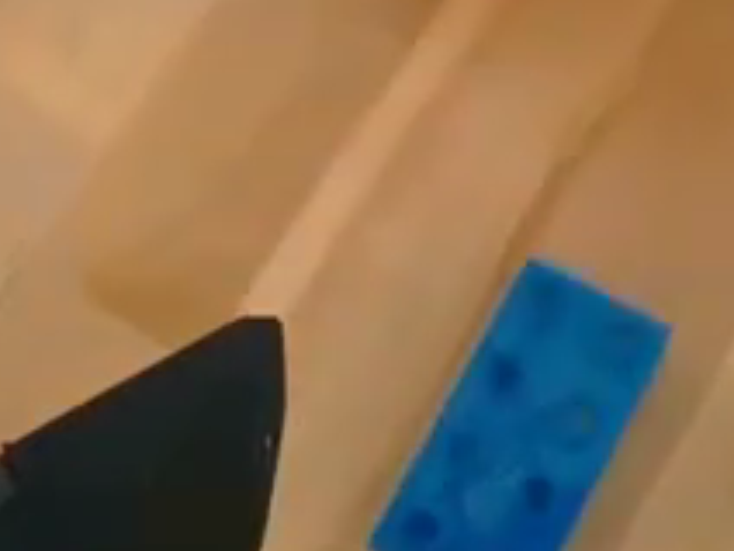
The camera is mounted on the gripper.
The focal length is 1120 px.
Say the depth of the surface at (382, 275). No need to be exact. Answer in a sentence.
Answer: It's roughly 26 cm from the lens.
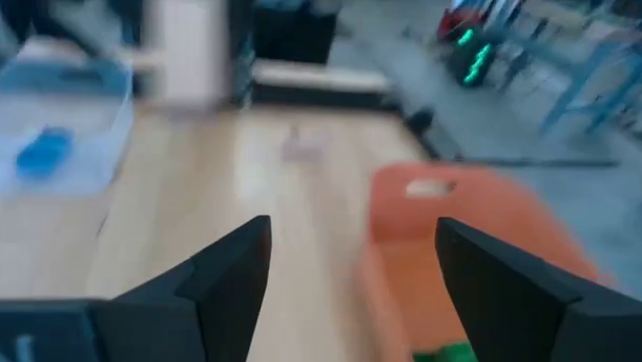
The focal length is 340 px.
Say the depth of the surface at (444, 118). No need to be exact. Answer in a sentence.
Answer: It's roughly 270 cm from the lens.
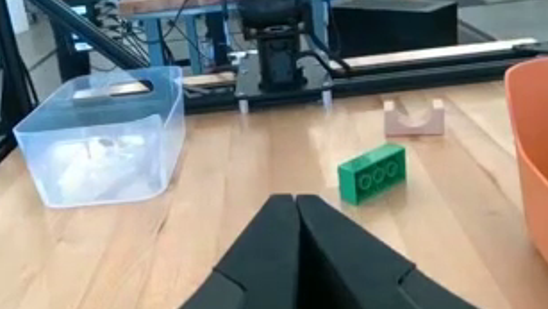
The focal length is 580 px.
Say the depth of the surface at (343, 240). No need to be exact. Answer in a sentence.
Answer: It's roughly 8 cm from the lens.
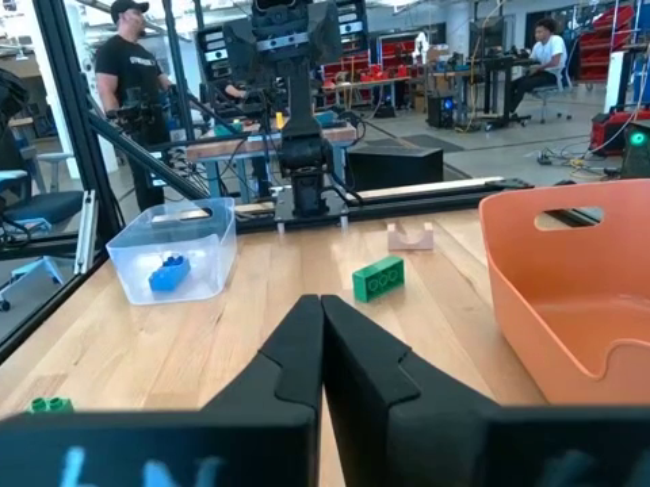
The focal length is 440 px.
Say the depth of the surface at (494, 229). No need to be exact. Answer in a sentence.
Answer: It's roughly 42 cm from the lens.
